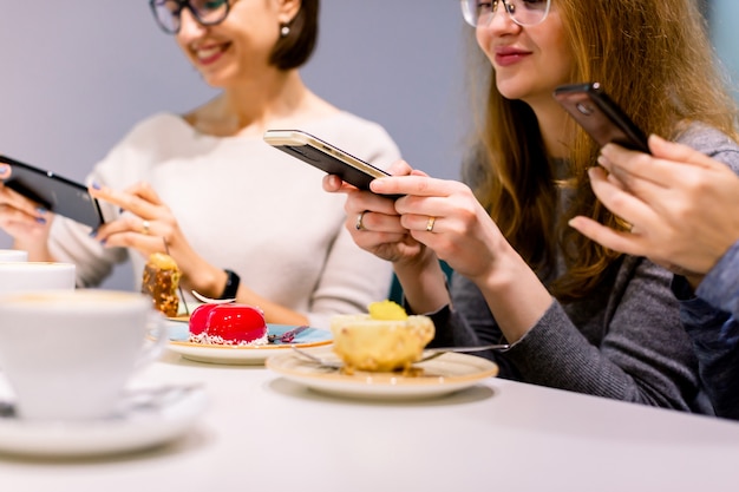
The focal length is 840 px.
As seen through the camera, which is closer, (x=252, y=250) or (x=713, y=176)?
(x=713, y=176)

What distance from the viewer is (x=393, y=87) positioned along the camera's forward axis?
10.2 ft

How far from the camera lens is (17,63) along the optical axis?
8.92ft

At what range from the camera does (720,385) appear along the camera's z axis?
109 cm

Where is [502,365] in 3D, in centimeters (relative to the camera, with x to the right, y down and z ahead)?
(23, 21, 146)

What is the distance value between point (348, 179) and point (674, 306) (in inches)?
19.4

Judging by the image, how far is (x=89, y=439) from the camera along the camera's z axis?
0.54 m

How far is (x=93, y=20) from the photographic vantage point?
9.09 feet

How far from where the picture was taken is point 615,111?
764mm

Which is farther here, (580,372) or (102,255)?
(102,255)

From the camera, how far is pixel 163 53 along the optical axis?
9.32 ft

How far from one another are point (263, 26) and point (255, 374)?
4.67 feet

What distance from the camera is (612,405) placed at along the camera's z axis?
0.81 m

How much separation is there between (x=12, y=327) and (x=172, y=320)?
628 mm

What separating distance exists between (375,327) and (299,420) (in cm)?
15

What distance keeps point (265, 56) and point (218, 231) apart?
479 mm

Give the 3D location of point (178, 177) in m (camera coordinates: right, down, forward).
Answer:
(-0.51, -0.18, 2.24)

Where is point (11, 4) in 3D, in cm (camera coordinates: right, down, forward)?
(-115, -78, 270)

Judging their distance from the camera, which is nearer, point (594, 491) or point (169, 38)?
point (594, 491)

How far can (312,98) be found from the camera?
2.30m

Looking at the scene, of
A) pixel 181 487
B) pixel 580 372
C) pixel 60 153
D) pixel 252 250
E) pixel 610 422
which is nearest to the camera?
pixel 181 487

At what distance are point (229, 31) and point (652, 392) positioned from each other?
142cm

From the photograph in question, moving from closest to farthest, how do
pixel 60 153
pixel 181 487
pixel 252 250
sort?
pixel 181 487
pixel 252 250
pixel 60 153
